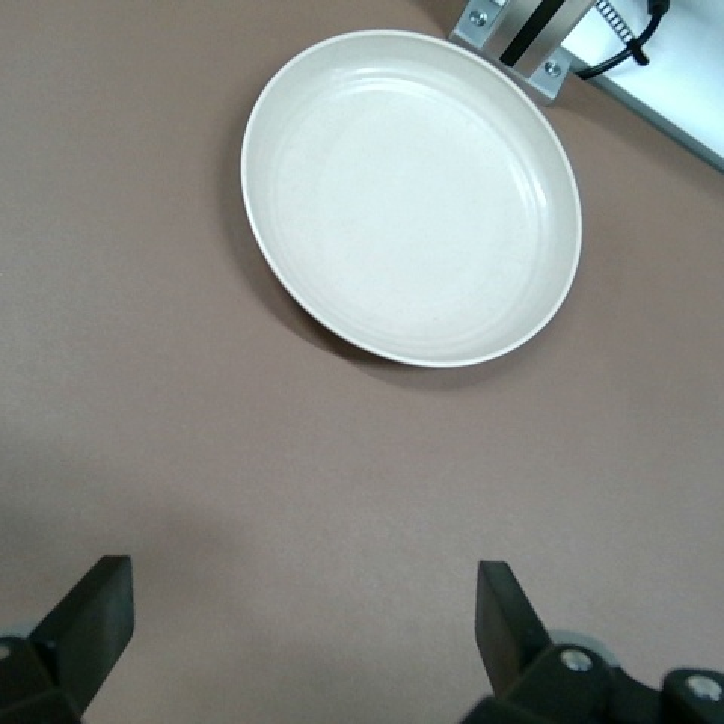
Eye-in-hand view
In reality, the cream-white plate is 19.7 cm wide.
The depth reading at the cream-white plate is 33.9 cm.
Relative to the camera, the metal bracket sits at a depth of 36.1 cm.
